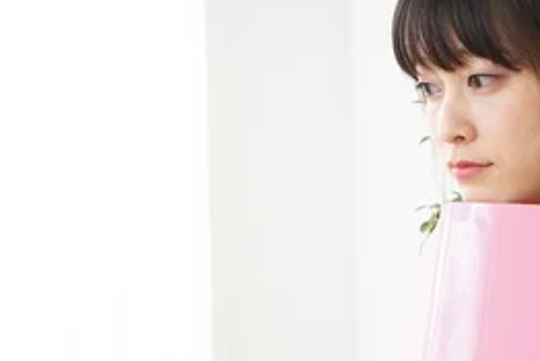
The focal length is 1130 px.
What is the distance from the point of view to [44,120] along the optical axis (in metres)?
2.78

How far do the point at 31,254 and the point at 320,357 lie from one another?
1054 millimetres

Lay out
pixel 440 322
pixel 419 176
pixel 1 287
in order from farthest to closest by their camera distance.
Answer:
pixel 419 176, pixel 1 287, pixel 440 322

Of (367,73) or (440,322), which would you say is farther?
(367,73)

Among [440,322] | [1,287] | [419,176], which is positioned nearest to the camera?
[440,322]

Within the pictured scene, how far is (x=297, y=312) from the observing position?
3364 millimetres

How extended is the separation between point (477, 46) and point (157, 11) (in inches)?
84.2

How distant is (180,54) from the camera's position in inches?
119

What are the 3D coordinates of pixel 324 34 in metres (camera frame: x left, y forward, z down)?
(-0.17, 3.45, -0.44)

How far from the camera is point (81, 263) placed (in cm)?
283

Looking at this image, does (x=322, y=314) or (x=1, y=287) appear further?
(x=322, y=314)

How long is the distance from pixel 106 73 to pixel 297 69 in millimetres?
700

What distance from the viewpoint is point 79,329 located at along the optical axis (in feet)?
9.23

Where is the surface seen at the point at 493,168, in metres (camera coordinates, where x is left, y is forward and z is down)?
(-0.19, 0.95, -0.01)

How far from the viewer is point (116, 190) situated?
290 cm

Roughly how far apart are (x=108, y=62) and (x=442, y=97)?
2012 mm

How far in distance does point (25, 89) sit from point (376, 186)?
1.14 m

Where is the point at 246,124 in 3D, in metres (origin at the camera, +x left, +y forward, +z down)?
(0.07, 3.26, -0.16)

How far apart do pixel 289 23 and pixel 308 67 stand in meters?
0.14

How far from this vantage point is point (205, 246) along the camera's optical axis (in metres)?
3.06

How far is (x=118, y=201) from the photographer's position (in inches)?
114

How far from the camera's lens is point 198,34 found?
306 cm

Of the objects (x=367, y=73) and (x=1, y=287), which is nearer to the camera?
(x=1, y=287)
